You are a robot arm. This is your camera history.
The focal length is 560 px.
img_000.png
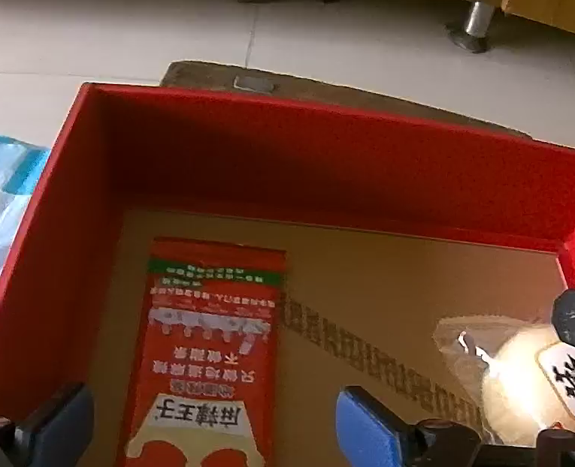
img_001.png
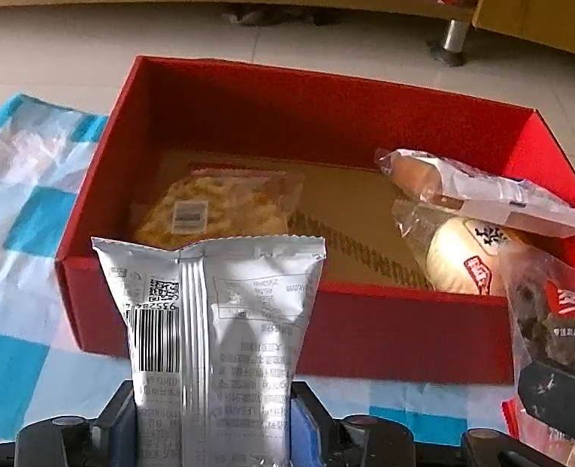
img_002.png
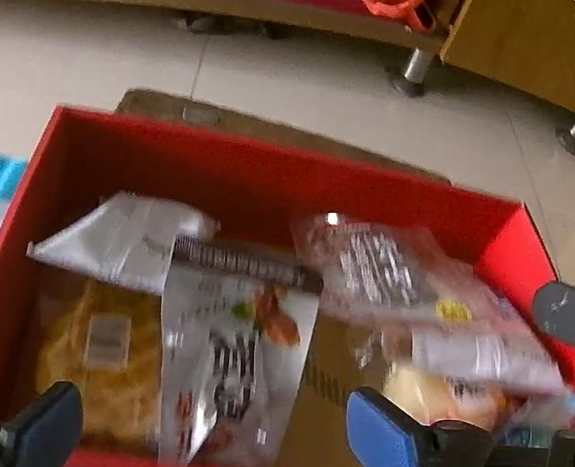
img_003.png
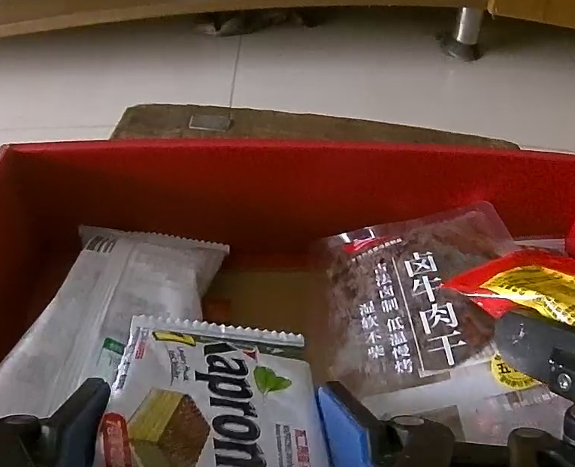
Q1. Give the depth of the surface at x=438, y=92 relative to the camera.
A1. 792 mm.

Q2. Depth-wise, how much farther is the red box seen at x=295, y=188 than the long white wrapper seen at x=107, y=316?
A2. 57 mm.

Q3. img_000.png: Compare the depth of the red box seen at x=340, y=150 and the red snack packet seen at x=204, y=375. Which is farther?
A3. The red box.

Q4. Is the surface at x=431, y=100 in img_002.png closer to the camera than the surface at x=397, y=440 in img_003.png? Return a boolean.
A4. False

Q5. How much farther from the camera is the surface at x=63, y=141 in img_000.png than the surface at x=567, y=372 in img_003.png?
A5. 76 mm.

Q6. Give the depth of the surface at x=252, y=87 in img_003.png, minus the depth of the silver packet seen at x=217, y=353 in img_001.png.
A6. 644 mm.

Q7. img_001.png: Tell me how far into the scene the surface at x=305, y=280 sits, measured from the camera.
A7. 161 mm.

